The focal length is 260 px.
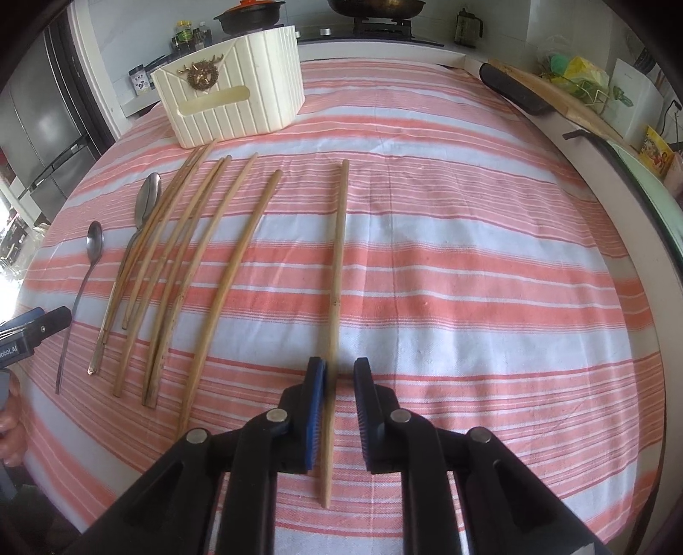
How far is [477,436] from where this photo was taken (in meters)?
0.06

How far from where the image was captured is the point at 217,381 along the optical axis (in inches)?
4.98

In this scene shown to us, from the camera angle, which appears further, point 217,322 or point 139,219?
point 139,219

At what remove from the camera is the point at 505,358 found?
4.77 inches

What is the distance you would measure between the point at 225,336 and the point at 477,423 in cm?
14.5

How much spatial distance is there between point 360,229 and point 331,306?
0.194ft

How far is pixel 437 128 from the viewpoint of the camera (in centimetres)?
23.7

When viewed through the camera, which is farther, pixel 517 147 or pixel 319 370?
pixel 517 147

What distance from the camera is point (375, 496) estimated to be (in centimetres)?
9.4

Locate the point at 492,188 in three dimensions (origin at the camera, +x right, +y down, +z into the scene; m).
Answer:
(0.135, -0.092, 0.186)

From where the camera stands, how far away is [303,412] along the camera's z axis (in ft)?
0.27

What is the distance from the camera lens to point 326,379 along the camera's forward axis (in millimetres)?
124

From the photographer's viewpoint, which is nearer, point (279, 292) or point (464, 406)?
point (464, 406)

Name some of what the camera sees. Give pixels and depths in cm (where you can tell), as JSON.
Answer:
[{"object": "large spoon", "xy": [143, 214], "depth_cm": 19.2}, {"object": "lone chopstick", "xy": [337, 273], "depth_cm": 15.4}, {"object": "small spoon", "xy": [81, 282]}, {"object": "cream ribbed utensil holder", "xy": [233, 103], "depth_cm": 21.2}]

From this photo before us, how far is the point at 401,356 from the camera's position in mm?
128

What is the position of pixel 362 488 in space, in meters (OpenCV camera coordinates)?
(0.012, 0.090, 0.097)

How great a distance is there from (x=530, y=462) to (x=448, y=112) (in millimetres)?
377

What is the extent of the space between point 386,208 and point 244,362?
0.451ft
